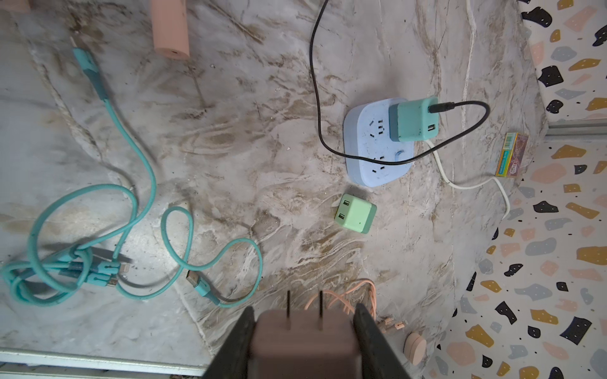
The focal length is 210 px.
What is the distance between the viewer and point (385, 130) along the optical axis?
26.2 centimetres

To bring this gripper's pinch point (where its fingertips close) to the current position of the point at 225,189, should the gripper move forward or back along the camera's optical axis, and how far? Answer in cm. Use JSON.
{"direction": "forward", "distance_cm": 12.8}

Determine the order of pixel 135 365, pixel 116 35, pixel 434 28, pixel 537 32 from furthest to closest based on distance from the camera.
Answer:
pixel 537 32 > pixel 434 28 > pixel 135 365 > pixel 116 35

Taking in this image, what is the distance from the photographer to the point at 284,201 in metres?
0.256

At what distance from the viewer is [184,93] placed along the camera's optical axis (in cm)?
19.0

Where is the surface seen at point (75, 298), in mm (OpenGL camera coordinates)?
(-198, -83, -187)

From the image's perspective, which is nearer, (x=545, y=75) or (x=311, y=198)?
(x=311, y=198)

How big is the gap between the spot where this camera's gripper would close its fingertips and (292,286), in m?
0.204

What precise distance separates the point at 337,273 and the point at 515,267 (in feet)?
1.768

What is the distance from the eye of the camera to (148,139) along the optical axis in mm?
185

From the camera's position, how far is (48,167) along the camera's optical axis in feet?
0.532

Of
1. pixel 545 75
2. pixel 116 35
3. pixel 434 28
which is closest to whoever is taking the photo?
pixel 116 35

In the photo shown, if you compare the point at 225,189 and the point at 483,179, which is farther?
the point at 483,179

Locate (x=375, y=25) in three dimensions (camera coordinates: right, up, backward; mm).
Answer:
(93, 196, -259)

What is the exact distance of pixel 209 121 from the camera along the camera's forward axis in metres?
0.203

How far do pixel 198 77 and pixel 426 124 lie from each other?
23.0 centimetres

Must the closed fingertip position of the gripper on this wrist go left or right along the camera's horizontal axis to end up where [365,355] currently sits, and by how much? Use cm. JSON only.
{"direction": "right", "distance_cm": 2.2}

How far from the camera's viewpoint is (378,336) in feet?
0.245

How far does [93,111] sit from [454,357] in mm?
820

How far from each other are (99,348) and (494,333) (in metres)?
0.760

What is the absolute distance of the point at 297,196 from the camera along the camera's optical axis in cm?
26.3

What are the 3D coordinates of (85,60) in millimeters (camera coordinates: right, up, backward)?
(-154, 92, -153)

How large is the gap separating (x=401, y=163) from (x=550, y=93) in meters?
0.566

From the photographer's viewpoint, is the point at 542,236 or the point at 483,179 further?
the point at 542,236

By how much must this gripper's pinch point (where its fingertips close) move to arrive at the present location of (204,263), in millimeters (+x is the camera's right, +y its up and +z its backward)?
(-103, -17, -134)

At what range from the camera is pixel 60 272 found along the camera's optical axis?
0.542 ft

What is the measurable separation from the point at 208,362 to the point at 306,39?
36.6 centimetres
